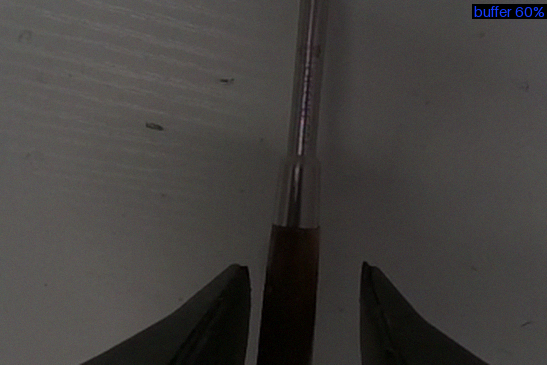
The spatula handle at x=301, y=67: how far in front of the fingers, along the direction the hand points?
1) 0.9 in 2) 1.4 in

2)

